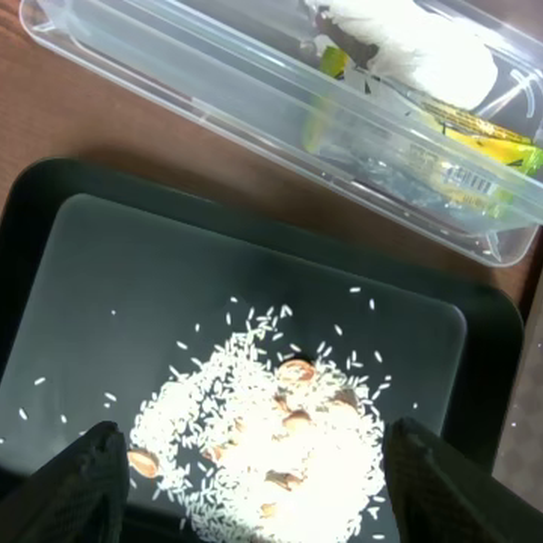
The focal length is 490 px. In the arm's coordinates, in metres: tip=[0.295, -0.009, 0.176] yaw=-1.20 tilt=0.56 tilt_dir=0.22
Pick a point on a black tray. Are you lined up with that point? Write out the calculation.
Black tray: at (124, 258)
Where the gripper would land: (218, 362)
Gap right in the picture ≈ -0.055 m
Gap up in the picture ≈ 0.058 m
Picture right, in the arm's axes = (cos(yaw), sin(yaw)) = (cos(-1.20), sin(-1.20)) = (0.362, -0.932)
Picture up, in the arm's axes = (-sin(yaw), cos(yaw)) = (0.932, 0.362)
Move = gap right × picture right + gap up × picture up = -0.055 × (0.362, -0.932) + 0.058 × (0.932, 0.362) = (0.034, 0.072) m
Target = tip + move = (0.295, -0.009) + (0.034, 0.072) = (0.329, 0.063) m
Distance to move = √(0.034² + 0.072²) = 0.080 m
Lined up (within 0.02 m)? 0.080 ≥ 0.02, so no
